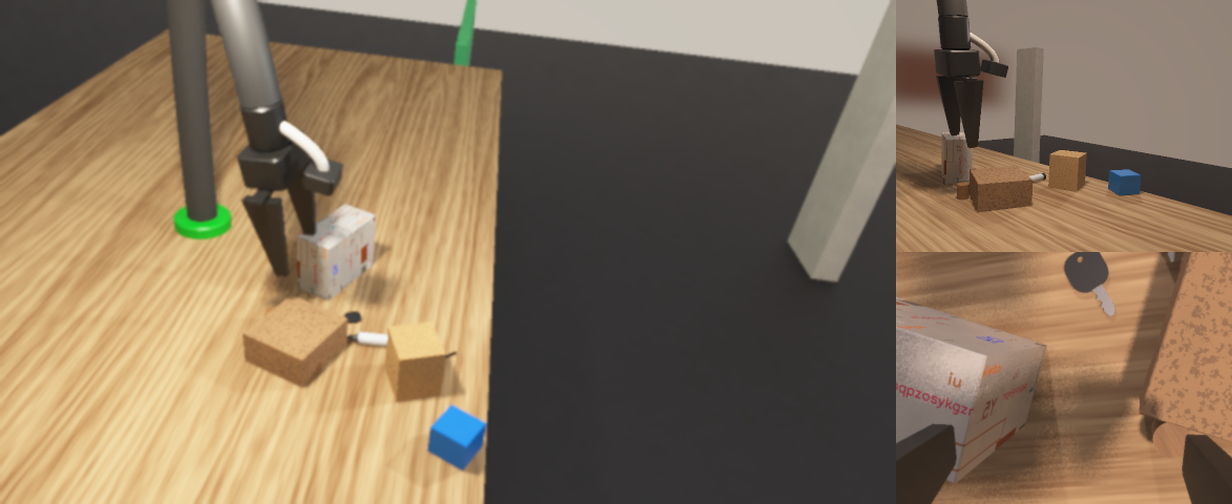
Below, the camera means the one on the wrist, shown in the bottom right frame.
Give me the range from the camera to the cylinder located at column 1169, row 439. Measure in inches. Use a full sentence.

Seen from the camera, the cylinder located at column 1169, row 439 lies at a depth of 8 inches.

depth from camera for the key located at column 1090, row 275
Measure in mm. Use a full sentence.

Looking through the camera, the key located at column 1090, row 275 is about 213 millimetres away.

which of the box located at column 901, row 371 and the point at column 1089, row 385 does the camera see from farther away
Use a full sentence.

Of the two, the box located at column 901, row 371 and the point at column 1089, row 385, the farther is the point at column 1089, row 385.

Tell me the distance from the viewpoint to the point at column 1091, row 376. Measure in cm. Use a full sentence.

From the viewpoint of this photo, the point at column 1091, row 376 is 22 centimetres away.

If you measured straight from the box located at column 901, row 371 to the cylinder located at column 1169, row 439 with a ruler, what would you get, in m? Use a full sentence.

The box located at column 901, row 371 and the cylinder located at column 1169, row 439 are 0.14 metres apart.

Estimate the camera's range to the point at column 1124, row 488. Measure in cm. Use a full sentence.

Looking through the camera, the point at column 1124, row 488 is about 23 centimetres away.

